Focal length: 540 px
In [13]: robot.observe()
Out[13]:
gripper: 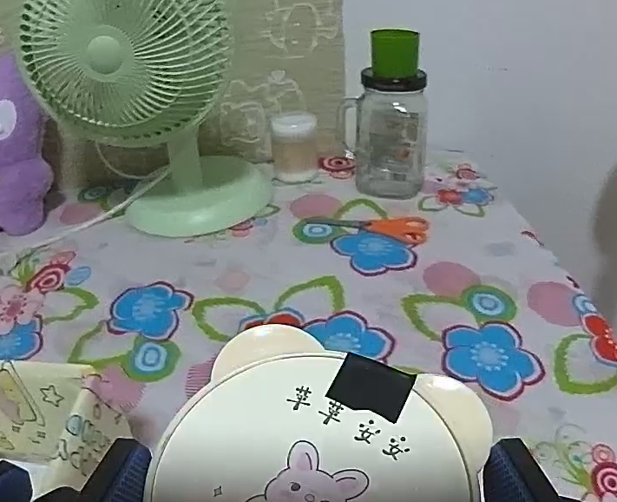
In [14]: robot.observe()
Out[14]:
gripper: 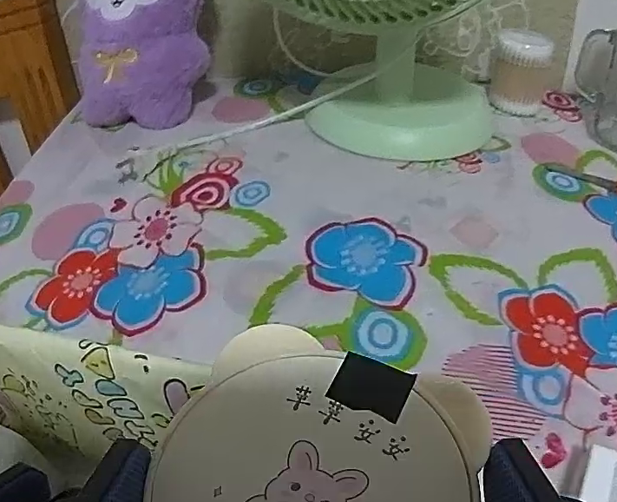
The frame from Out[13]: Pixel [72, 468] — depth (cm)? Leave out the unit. 21.5
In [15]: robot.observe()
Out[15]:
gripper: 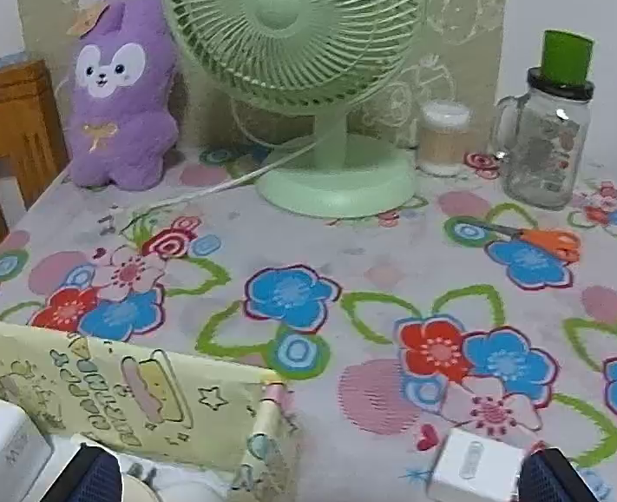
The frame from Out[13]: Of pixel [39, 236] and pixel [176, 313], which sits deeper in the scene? pixel [39, 236]
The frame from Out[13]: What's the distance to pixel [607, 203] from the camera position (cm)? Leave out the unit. 82.0
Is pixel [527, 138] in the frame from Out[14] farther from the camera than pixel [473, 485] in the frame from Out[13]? Yes.
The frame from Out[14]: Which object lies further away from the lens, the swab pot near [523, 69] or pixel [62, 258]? swab pot near [523, 69]
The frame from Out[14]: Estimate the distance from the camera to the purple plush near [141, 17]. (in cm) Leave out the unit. 42.8
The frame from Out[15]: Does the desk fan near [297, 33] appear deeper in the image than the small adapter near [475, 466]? Yes.
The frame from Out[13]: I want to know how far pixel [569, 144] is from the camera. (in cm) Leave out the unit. 75.3
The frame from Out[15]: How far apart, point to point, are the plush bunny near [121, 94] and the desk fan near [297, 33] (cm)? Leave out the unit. 24.1
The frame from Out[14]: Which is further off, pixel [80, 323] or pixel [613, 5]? pixel [613, 5]
